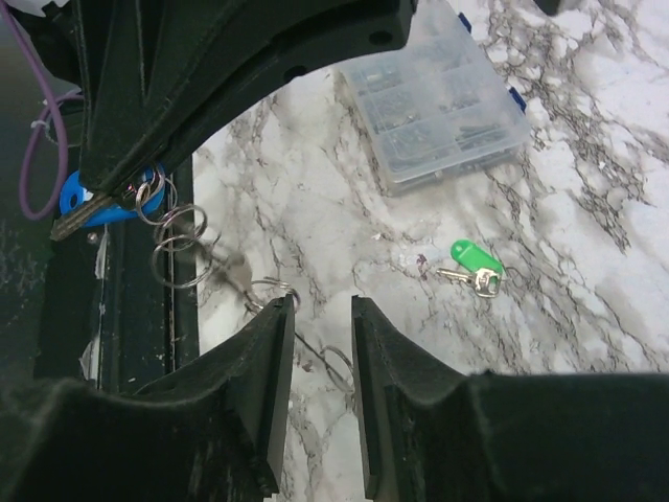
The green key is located 248 mm from the end effector's fingertips.
